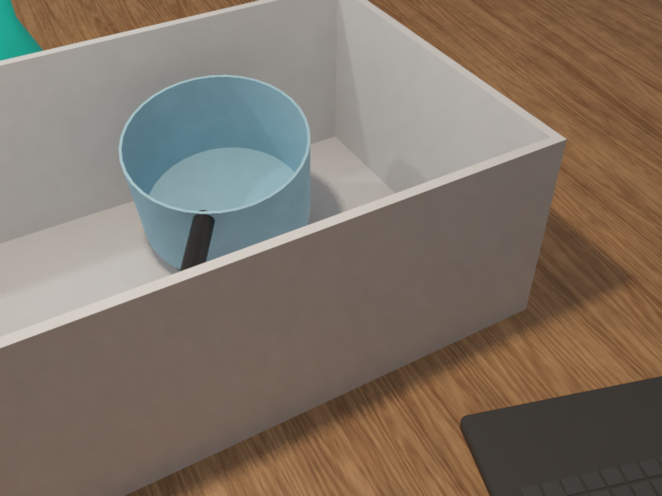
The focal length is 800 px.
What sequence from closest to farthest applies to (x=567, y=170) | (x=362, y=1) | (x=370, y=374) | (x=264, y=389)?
(x=264, y=389) < (x=370, y=374) < (x=362, y=1) < (x=567, y=170)

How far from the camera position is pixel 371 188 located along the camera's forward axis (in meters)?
1.028

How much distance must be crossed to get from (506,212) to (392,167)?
0.923 ft

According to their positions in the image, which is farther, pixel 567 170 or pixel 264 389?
pixel 567 170

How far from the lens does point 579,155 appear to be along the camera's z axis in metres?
1.094

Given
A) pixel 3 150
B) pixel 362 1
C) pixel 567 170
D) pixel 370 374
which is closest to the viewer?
pixel 370 374

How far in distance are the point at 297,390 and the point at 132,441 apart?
0.157 meters

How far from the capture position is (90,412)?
61.4 centimetres

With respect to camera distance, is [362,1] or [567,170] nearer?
[362,1]

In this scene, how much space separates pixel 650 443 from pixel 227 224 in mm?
447

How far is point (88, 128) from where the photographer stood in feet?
2.997

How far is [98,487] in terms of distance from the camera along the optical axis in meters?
0.672

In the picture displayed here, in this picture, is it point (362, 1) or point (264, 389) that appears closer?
point (264, 389)

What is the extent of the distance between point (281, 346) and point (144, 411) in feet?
0.411

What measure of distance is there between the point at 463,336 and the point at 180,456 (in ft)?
1.033

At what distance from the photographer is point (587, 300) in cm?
88.3

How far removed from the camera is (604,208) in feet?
3.300

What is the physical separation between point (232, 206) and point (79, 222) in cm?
19.6

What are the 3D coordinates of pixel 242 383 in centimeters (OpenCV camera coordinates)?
(-7.6, 11.7, 69.1)

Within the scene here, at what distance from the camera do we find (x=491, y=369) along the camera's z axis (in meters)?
0.808

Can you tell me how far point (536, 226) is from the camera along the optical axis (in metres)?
0.786

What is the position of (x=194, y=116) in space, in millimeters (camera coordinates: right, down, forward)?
(-159, -153, 935)

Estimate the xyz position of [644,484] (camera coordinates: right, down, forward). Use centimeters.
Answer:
(27.2, 20.6, 69.5)
